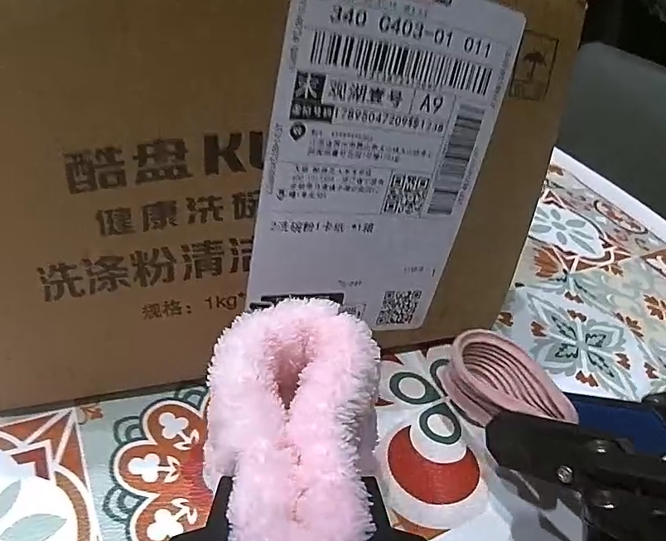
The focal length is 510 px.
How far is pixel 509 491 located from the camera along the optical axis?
0.159m

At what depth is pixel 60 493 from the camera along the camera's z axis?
13.9cm

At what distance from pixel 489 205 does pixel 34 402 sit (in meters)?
0.181

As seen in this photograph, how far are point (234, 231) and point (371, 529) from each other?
0.094 m

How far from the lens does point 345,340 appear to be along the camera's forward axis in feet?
0.427

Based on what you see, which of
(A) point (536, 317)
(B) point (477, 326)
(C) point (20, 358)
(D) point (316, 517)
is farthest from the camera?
(A) point (536, 317)

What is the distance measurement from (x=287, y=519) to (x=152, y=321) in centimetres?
9.1

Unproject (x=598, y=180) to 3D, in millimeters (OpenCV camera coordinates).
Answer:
(246, -93, 426)

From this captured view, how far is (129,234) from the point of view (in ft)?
0.454

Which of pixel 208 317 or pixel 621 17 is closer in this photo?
pixel 208 317

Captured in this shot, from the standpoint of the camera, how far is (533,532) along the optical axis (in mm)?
146

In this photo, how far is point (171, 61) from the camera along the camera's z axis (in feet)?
0.382

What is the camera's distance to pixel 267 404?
0.113 meters

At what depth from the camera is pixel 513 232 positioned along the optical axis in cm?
19.2

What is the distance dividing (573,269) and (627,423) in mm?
177

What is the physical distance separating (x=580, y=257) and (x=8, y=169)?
312 millimetres

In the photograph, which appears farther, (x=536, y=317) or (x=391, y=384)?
(x=536, y=317)

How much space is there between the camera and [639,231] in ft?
1.188

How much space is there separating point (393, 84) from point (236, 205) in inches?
2.27

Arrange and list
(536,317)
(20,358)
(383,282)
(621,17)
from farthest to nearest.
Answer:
(621,17), (536,317), (383,282), (20,358)

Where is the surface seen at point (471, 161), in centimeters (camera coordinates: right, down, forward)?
(4.6, -3.7, 16.4)

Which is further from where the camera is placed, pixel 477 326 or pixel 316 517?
pixel 477 326

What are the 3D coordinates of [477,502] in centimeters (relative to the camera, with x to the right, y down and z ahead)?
(5.1, 7.7, 15.5)
